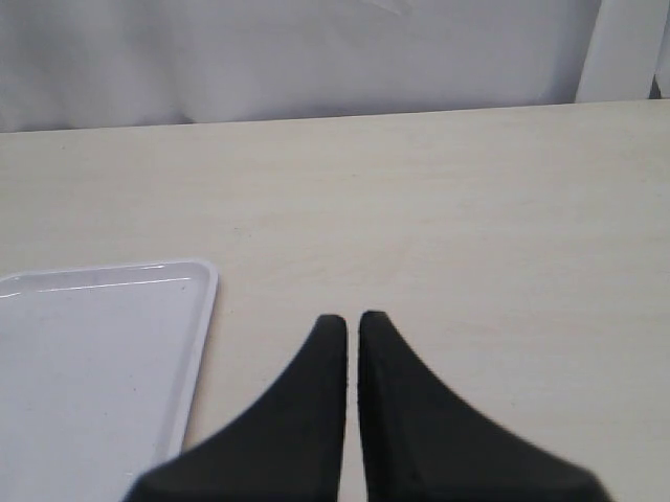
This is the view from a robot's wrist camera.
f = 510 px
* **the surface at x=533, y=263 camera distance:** 416 mm
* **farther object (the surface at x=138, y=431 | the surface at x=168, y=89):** the surface at x=168, y=89
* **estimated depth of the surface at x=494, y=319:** 370 mm
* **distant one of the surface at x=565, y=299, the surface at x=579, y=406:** the surface at x=565, y=299
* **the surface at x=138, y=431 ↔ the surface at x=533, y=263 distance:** 311 mm
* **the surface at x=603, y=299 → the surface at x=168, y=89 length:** 573 mm
